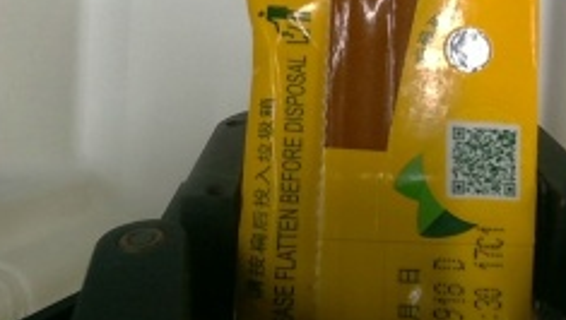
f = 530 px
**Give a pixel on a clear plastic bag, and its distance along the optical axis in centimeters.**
I can't tell, because I don't see any clear plastic bag.

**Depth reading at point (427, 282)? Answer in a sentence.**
I'd say 7.2 centimetres.

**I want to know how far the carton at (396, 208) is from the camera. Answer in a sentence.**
The camera is 7.2 centimetres from the carton at (396, 208).

